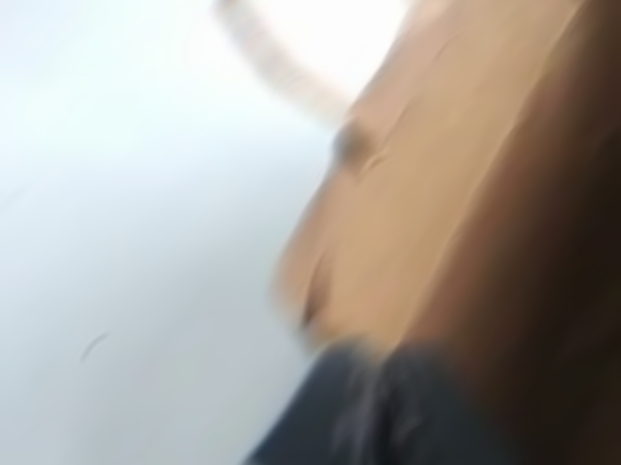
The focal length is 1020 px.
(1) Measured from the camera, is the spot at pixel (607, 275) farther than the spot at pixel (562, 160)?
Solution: yep
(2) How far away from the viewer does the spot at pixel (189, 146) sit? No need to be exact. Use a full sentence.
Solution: The spot at pixel (189, 146) has a depth from the camera of 624 millimeters.
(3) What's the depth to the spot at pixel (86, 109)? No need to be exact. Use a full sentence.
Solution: The spot at pixel (86, 109) is at a depth of 678 millimeters.
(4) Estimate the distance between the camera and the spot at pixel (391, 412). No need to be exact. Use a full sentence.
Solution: The estimated depth of the spot at pixel (391, 412) from the camera is 100 millimeters.
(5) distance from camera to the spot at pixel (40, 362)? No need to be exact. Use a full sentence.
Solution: Measured from the camera, the spot at pixel (40, 362) is 576 millimeters away.
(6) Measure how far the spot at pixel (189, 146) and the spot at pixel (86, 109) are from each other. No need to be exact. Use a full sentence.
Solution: Between the spot at pixel (189, 146) and the spot at pixel (86, 109), the distance is 96 millimeters.
